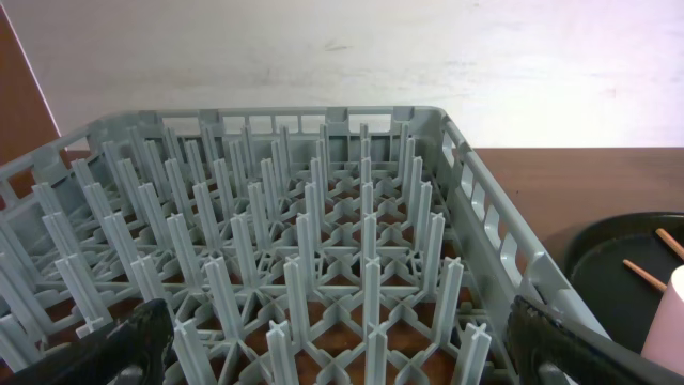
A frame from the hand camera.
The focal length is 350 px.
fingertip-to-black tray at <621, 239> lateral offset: 308 millimeters right
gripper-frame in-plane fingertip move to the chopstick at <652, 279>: 288 millimeters right, 140 millimeters down
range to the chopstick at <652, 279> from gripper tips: 368 millimeters
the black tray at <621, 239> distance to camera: 379 millimeters
